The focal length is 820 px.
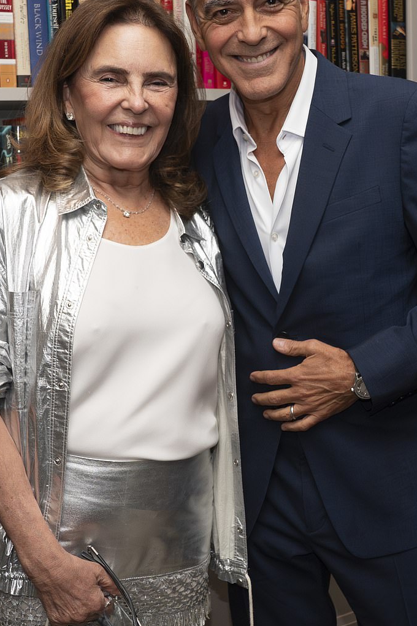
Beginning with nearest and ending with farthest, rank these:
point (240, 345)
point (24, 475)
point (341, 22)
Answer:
point (24, 475), point (240, 345), point (341, 22)

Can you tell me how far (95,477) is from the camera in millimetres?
1357

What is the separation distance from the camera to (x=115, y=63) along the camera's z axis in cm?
139

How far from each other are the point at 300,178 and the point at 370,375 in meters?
0.37

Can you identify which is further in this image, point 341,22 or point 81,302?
point 341,22

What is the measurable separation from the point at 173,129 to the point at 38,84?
0.31 m

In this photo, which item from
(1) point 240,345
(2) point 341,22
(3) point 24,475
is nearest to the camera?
(3) point 24,475

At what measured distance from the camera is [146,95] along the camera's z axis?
141 centimetres

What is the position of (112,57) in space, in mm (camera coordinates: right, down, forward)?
(-163, -434, 1388)

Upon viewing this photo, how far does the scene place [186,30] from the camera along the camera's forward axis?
7.00ft

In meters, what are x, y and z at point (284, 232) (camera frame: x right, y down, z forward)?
(0.14, -0.15, 1.52)

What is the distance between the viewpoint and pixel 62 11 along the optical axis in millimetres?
1981

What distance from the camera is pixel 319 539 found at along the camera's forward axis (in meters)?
1.54

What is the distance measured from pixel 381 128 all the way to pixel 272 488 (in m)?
0.70

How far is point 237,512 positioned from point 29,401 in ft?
1.56

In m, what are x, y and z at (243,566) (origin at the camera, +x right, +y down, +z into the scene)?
(0.07, 0.48, 1.58)

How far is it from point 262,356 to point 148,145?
1.44 ft

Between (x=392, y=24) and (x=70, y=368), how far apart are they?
167cm

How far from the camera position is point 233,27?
151cm

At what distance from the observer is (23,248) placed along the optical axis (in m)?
1.35

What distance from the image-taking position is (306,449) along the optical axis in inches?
59.9

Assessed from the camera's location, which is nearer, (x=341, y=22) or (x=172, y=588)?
(x=172, y=588)
